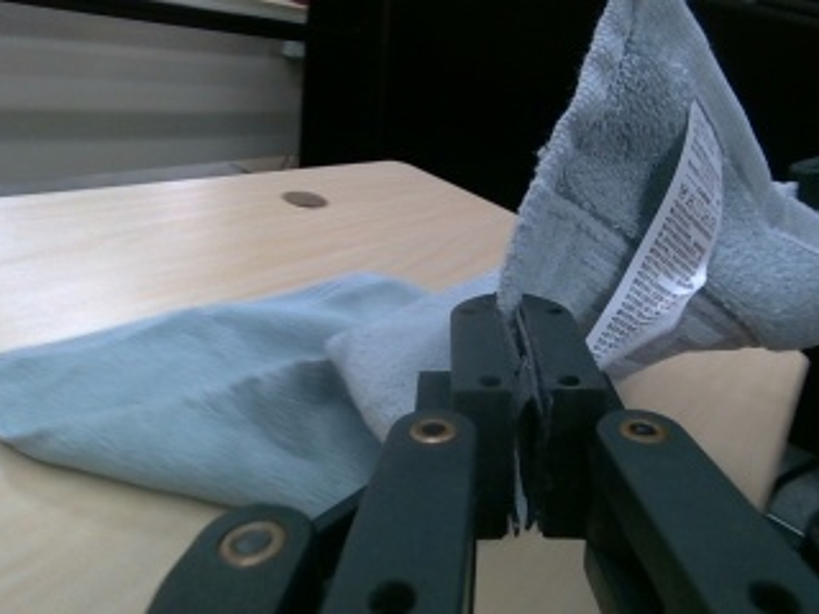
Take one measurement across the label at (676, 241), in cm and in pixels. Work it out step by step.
Actual size ≈ 6.6 cm
Edges: (619, 371), (719, 147)
Size in pixels = √((719 - 619)² + (371 - 147)²) = 245 px
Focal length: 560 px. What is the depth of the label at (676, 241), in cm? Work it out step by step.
Distance from the camera = focal length · actual size / size in pixels = 560 · 6.6 / 245 = 15.1 cm
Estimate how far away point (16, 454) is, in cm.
26.4
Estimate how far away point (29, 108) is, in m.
1.35
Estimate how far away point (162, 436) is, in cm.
28.6
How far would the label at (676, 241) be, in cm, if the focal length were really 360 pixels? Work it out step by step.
Distance from the camera = focal length · actual size / size in pixels = 360 · 6.6 / 245 = 9.7 cm
